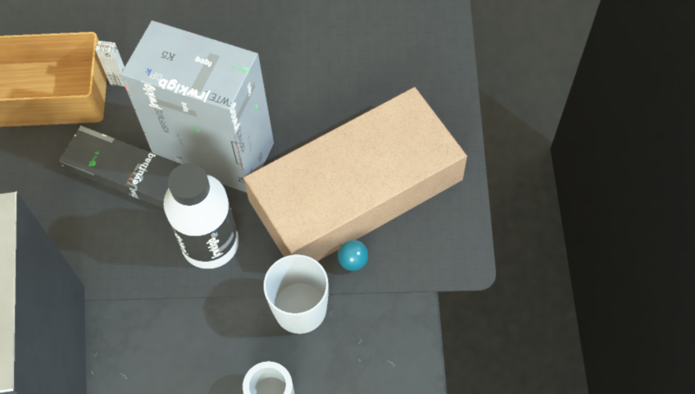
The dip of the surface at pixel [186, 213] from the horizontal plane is 62°.
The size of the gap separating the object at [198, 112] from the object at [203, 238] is 0.029m.
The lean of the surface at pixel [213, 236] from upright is 0°.
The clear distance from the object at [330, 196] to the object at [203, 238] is 0.023m.
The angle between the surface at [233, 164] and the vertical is 0°.
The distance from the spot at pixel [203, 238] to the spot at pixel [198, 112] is 0.099m.
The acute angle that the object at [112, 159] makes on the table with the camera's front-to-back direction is 64°.
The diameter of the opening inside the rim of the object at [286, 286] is 0.048m.
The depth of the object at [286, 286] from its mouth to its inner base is 0.050m.
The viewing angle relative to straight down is 27°.
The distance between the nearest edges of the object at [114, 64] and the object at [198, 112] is 0.062m.
